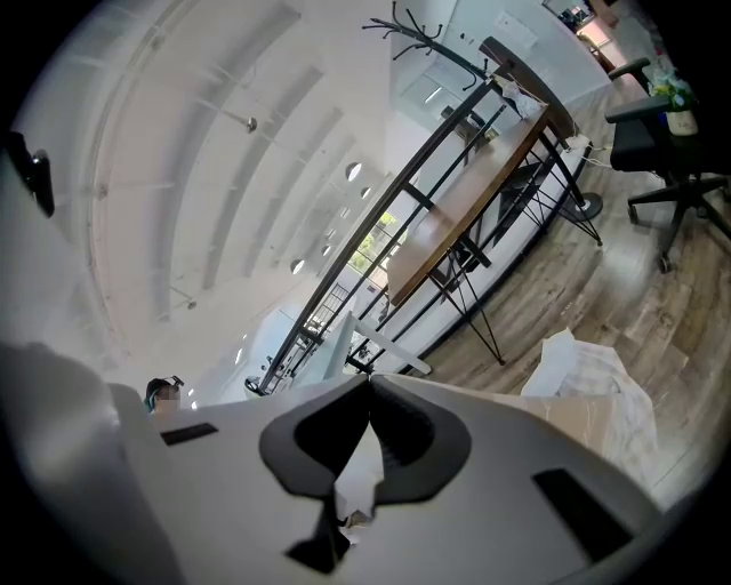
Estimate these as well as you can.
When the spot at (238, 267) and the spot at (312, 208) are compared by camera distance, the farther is the spot at (312, 208).
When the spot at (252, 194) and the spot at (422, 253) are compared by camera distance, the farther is the spot at (252, 194).
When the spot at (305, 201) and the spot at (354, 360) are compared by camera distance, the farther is the spot at (305, 201).
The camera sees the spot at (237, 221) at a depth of three hundred fifteen centimetres.
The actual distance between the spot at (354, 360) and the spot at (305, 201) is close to five hundred twelve centimetres.
